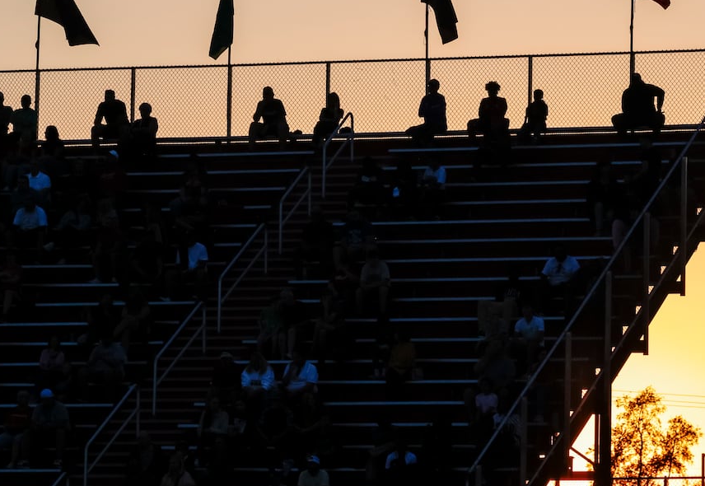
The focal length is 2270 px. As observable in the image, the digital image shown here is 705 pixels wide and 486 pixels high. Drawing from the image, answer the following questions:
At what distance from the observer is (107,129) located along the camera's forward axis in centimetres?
3488

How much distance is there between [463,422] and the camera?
2720cm

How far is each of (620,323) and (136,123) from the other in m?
8.92

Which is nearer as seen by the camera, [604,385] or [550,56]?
[604,385]

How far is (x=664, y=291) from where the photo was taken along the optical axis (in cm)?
3016

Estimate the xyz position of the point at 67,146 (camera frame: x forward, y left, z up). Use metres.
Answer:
(35.66, 4.46, 1.52)

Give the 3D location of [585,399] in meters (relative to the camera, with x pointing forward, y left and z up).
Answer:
(28.07, -2.89, -1.93)

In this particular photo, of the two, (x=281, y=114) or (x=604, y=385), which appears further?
(x=281, y=114)

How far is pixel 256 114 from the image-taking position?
35.1 m

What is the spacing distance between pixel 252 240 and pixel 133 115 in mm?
4740

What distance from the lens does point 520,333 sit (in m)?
27.9

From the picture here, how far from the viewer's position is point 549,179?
32.1 metres

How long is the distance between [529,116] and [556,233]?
3074mm

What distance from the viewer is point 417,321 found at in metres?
29.2

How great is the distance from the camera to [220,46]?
36.8 m

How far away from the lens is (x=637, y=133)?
33.0 meters

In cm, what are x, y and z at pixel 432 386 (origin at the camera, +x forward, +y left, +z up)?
(2804, -99, -178)

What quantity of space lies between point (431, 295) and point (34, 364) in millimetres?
5310

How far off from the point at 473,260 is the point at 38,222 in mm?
6404

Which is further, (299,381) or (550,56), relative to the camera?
(550,56)

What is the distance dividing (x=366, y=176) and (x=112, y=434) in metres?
6.05
